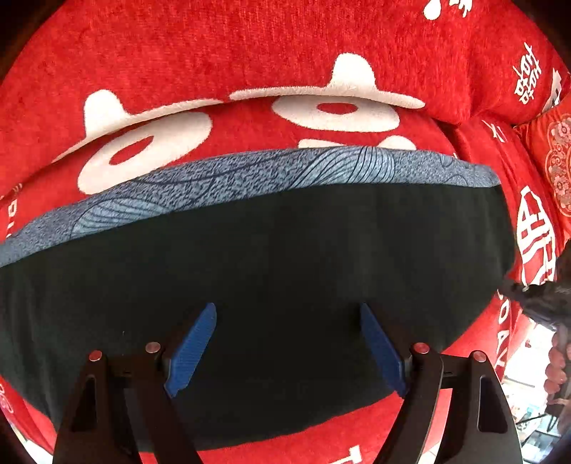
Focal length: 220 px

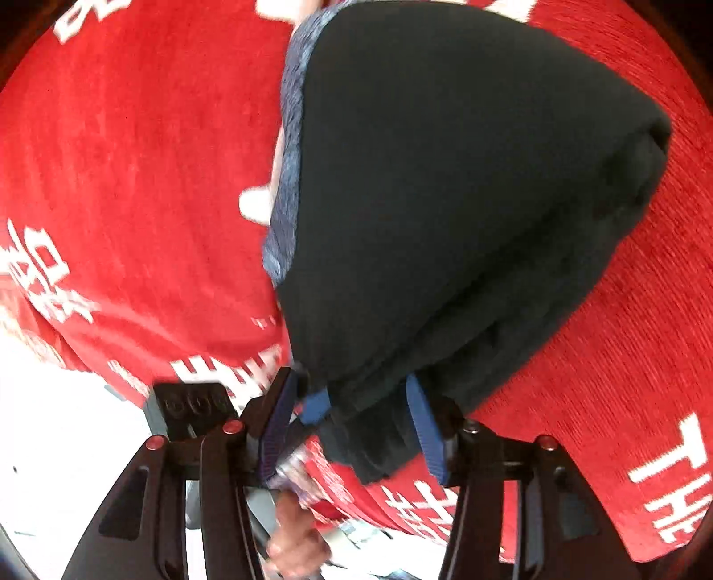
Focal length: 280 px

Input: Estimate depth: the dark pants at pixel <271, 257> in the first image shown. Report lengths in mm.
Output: about 152 mm
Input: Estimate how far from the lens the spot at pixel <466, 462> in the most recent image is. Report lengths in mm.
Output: about 67 mm
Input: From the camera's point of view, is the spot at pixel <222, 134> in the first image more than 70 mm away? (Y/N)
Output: Y
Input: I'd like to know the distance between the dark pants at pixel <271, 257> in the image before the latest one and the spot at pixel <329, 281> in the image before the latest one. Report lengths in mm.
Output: about 43 mm
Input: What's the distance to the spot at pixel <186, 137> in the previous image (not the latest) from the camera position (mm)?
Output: about 140 mm
